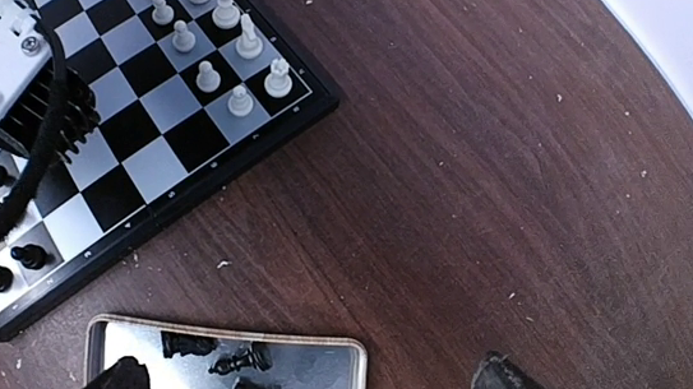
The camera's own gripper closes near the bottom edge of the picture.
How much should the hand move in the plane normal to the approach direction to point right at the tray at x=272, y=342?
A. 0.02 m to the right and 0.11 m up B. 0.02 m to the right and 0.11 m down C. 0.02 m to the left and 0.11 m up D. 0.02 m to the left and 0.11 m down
D. 0.02 m to the left and 0.11 m down

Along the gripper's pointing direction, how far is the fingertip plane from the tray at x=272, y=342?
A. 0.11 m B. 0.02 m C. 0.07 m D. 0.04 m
A. 0.11 m

